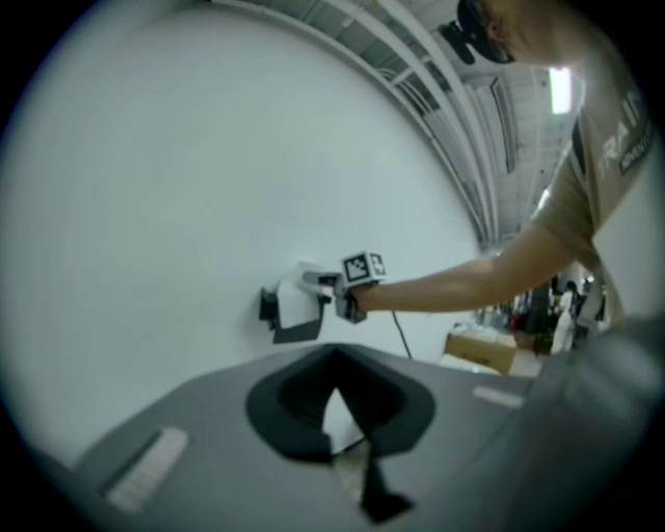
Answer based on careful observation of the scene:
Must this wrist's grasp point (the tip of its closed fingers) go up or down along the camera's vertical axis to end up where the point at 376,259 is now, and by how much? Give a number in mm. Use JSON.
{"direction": "up", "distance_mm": 67}

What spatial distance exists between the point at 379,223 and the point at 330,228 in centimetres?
27.7

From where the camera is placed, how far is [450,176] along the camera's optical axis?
61.60 inches

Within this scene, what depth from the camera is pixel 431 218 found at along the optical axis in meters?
1.071

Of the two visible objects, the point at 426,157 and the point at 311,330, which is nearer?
the point at 311,330

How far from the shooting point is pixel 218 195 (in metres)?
0.330

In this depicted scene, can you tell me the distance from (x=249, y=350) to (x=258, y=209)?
398mm

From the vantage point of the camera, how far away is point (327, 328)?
0.535 metres

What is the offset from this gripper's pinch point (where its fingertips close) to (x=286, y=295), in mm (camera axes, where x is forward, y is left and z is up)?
(237, 116, -16)

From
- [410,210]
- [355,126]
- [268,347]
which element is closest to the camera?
[268,347]

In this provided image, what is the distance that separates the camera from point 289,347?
453 mm

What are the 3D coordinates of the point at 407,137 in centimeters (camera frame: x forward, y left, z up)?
(91.0, -55.1, 95.1)

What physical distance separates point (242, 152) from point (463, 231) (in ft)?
8.472

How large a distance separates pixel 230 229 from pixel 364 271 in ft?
1.132

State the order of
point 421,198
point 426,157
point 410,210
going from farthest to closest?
point 426,157
point 421,198
point 410,210

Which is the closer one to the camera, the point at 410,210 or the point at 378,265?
the point at 378,265

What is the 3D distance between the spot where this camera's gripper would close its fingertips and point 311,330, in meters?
0.319

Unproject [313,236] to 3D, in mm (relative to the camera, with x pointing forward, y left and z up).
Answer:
(495, 65, 93)

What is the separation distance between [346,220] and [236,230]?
1.225 feet

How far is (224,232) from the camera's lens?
0.346m

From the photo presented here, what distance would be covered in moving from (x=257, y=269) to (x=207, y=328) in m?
0.205

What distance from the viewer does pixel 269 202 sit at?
0.409 meters

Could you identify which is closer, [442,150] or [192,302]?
[192,302]

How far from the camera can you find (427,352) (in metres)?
1.130

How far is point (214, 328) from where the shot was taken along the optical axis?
0.330 m

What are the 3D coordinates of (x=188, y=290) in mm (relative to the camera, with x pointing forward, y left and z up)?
(296, 349, -61)

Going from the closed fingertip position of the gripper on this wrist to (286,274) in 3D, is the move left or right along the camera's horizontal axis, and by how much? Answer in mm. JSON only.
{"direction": "left", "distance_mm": 143}
